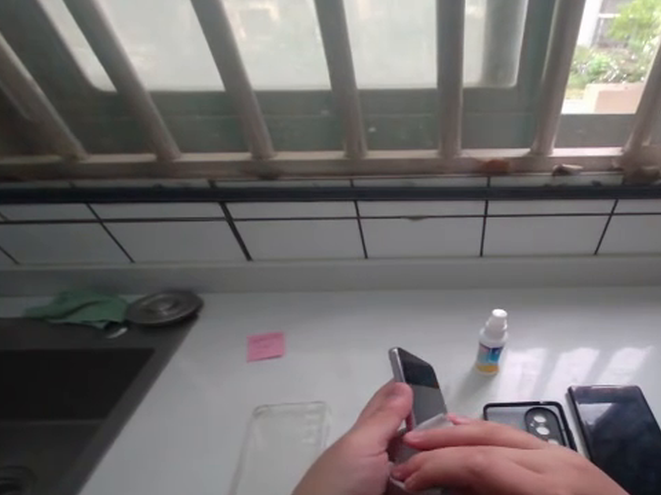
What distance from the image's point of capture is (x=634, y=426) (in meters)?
0.320

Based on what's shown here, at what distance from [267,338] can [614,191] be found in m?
0.458

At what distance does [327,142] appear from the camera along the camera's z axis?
1.697 ft

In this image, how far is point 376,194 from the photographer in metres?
0.522

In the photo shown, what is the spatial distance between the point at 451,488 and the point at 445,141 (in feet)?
1.408

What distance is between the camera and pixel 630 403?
34.4 cm

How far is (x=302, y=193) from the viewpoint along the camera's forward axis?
0.540 meters

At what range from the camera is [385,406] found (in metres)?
0.274

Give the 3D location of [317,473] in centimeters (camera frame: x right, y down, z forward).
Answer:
(-1.0, 18.0, 24.7)

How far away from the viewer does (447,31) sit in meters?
0.411

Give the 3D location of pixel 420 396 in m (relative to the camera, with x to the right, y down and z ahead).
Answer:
(0.074, 0.169, 0.350)

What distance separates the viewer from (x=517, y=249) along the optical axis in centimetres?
53.7

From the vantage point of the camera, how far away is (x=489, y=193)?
19.33 inches

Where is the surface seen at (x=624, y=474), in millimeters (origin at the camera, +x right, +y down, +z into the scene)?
(237, 247, 285)
